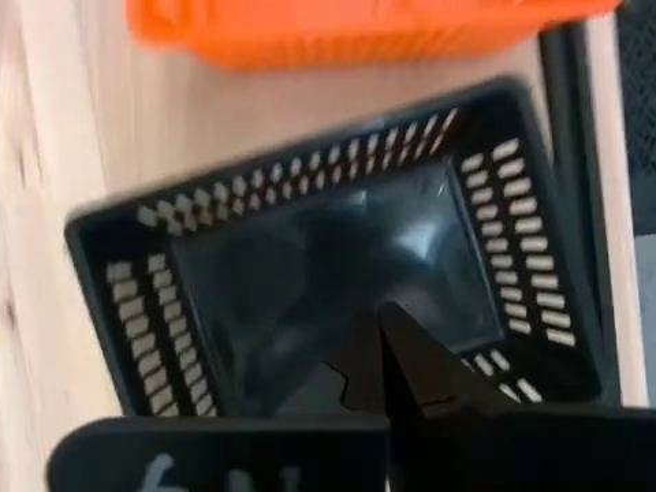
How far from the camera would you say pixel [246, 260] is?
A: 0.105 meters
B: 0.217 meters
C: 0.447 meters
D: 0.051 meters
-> B: 0.217 meters
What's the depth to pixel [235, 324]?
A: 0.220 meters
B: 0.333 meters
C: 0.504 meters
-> A: 0.220 meters
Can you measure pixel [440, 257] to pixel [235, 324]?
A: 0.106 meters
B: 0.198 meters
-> A: 0.106 meters
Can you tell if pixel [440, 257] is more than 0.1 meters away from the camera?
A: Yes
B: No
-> A: Yes
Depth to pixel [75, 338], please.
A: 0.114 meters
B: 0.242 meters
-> B: 0.242 meters
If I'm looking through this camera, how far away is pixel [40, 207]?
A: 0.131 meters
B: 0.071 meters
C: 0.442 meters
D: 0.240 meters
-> D: 0.240 meters
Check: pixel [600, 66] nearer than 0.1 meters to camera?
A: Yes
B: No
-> B: No
